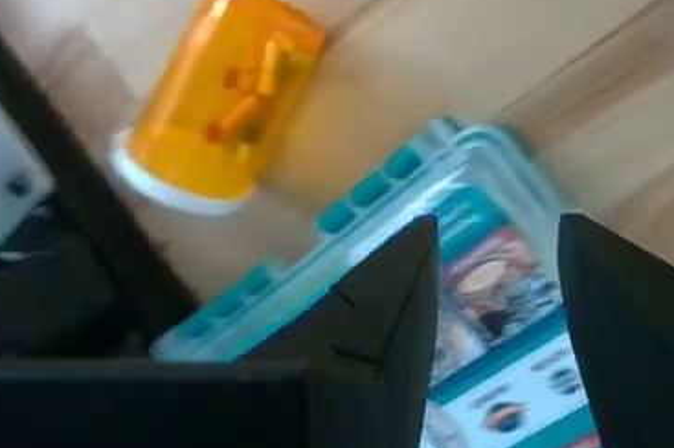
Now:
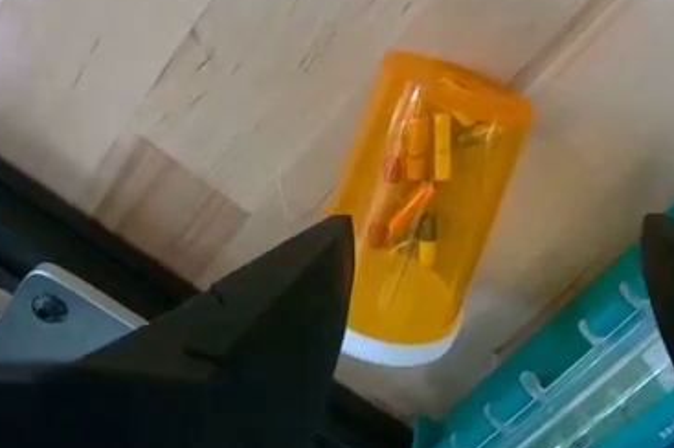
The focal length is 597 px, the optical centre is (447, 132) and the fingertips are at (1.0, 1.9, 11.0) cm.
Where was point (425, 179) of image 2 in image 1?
[252, 90]
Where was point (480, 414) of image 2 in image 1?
[237, 288]
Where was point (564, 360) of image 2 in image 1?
[302, 252]
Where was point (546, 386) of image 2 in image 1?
[285, 270]
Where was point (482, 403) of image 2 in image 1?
[243, 284]
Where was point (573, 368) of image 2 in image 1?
[305, 258]
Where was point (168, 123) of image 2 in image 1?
[96, 13]
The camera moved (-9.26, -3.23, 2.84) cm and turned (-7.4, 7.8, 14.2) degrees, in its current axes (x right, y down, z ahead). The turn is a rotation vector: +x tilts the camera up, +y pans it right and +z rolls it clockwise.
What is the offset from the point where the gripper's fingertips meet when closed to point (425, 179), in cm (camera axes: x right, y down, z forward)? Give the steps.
In image 1: (252, 90)
Lens distortion: small
Without the rotation = (252, 90) rotated by (7.4, -7.8, -14.2) degrees = (140, 71)
Disparity in x = 140 - 425 = -285 px
Pixels from centre = 140 - 447 = -307 px
Depth = (focal length * move right - pixels from centre * move ahead) / disparity = (597 * (-9.26) - (-307) * 2.84) / (-285) = (-5528.22 - (-871.88)) / (-285) = -4656.34 / (-285) = 16.3 cm
Right of the camera = (x - centre x) * depth / focal length = (425 - 447) * 16.3 / 597 = -0.6 cm
Down from the camera = (y - centre y) * depth / focal length = (179 - 132) * 16.3 / 597 = 1.3 cm
From the fingertips = (right, down, depth) - fingertips = (-0.6, 1.3, 16.3) - (1.0, 1.9, 11.0) = (-1.6, -0.6, 5.3) cm
Between the fingers? no
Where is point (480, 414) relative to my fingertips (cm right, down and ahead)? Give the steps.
In image 1: (237, 288)
Lens distortion: small
Without the rotation = (237, 288) rotated by (7.4, -7.8, -14.2) degrees = (187, 272)
Disparity in x = 187 - 480 = -293 px
Pixels from centre = 187 - 447 = -260 px
Depth = (focal length * move right - pixels from centre * move ahead) / disparity = (597 * (-9.26) - (-260) * 2.84) / (-293) = (-5528.22 - (-738.4)) / (-293) = -4789.82 / (-293) = 16.3 cm
Right of the camera = (x - centre x) * depth / focal length = (480 - 447) * 16.3 / 597 = 0.9 cm
Down from the camera = (y - centre y) * depth / focal length = (414 - 132) * 16.3 / 597 = 7.7 cm
From the fingertips = (right, down, depth) - fingertips = (0.9, 7.7, 16.3) - (1.0, 1.9, 11.0) = (-0.1, 5.8, 5.3) cm
Between the fingers? no
